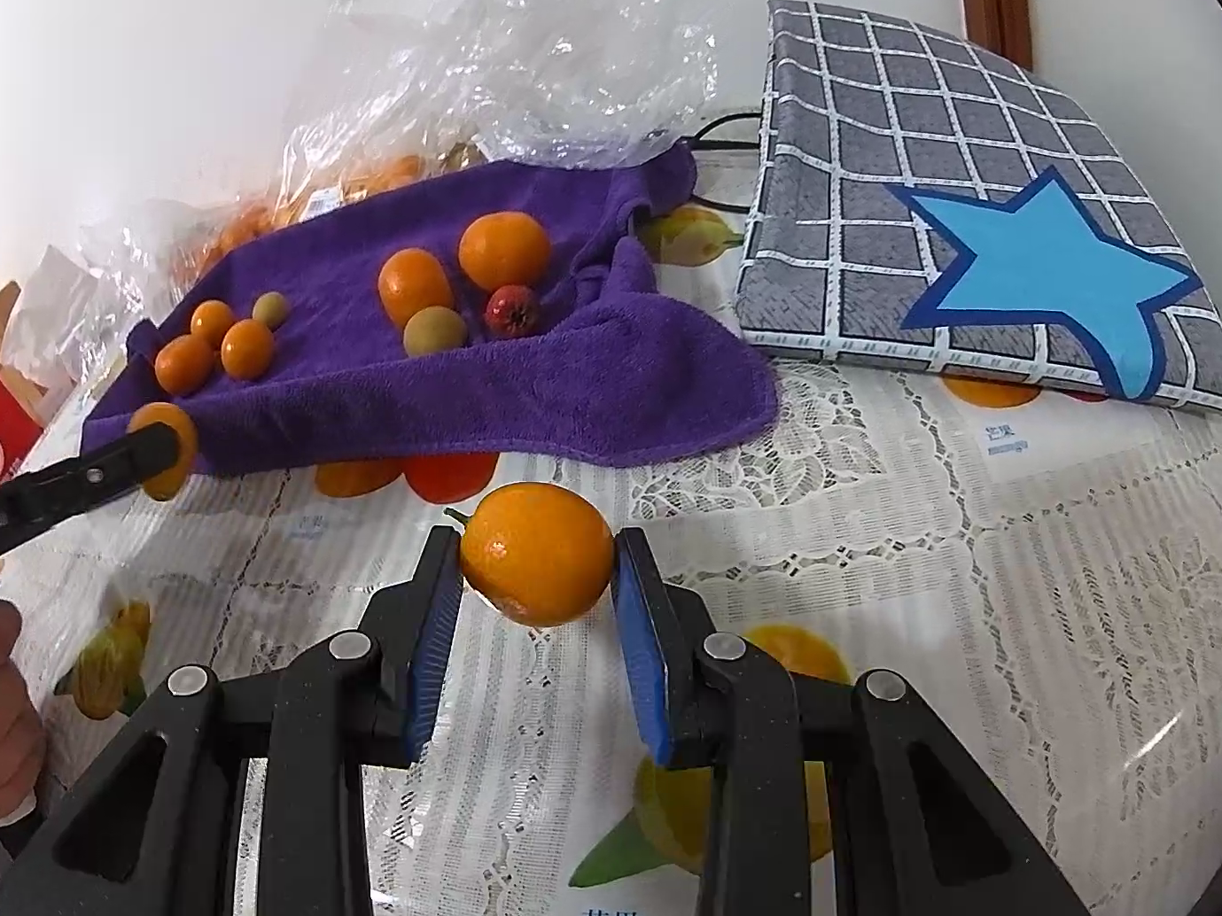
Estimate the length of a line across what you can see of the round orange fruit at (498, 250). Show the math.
Real size ≈ 4.4 cm
Edge pixels: (458, 257), (550, 243)
Size in pixels = √((550 − 458)² + (257 − 243)²) = 93 px
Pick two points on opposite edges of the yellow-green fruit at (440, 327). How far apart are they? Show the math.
Real size ≈ 2.6 cm
Edge pixels: (403, 335), (464, 323)
Size in pixels = √((464 − 403)² + (335 − 323)²) = 62 px
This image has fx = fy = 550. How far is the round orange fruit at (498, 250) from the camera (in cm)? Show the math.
Depth = focal length × real size ÷ size in pixels = 550 × 4.4 ÷ 93 = 26.0 cm
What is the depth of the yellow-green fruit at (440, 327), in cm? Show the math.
Depth = focal length × real size ÷ size in pixels = 550 × 2.6 ÷ 62 = 23.1 cm
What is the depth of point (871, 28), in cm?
25.9
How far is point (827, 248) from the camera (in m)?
0.19
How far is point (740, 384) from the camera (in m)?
0.17
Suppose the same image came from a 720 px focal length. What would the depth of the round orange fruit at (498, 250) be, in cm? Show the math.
Depth = focal length × real size ÷ size in pixels = 720 × 4.4 ÷ 93 = 34.1 cm
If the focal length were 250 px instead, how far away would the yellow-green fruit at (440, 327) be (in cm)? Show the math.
Depth = focal length × real size ÷ size in pixels = 250 × 2.6 ÷ 62 = 10.5 cm
